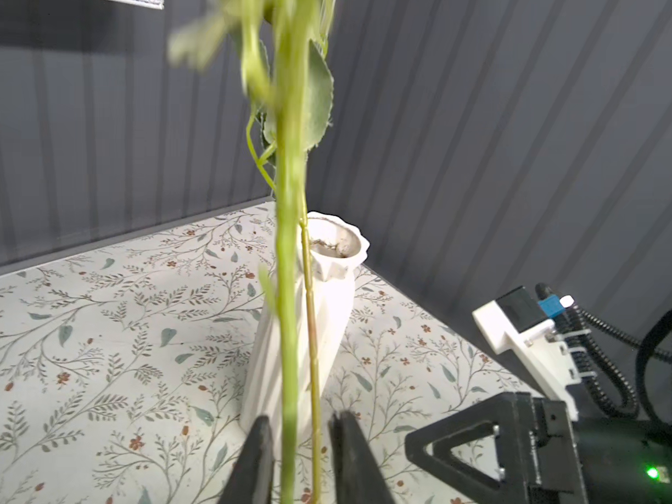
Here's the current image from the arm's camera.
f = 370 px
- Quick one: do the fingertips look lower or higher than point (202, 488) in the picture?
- higher
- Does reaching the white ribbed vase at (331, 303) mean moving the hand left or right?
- right
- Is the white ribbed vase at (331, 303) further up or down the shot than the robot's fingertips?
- up
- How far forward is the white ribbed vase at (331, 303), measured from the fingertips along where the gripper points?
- 0.179 m
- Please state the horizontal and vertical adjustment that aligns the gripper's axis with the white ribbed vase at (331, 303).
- right: 0.027 m, down: 0.101 m
